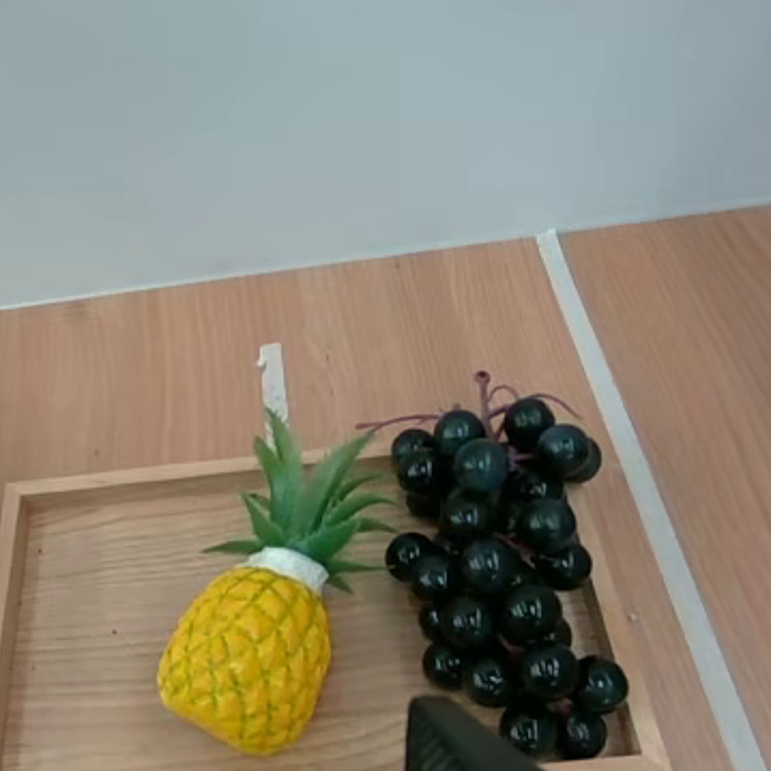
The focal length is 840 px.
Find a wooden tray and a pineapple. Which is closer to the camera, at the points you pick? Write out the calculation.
Wooden tray: pixel (78, 750), depth ≈ 33.8 cm
Pineapple: pixel (245, 660), depth ≈ 28.9 cm
Compare the depths: 28.9 < 33.8
Answer: pineapple
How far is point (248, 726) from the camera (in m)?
0.289
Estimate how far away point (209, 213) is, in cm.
45.5
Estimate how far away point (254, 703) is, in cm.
28.7
